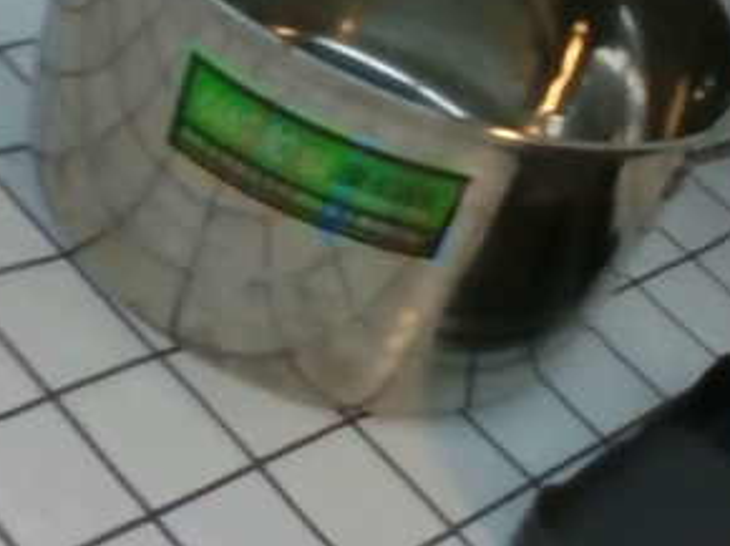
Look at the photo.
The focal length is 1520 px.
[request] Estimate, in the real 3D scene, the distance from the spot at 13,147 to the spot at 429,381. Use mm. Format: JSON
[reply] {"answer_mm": 164}
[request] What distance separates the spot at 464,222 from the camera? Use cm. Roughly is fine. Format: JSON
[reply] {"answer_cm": 42}
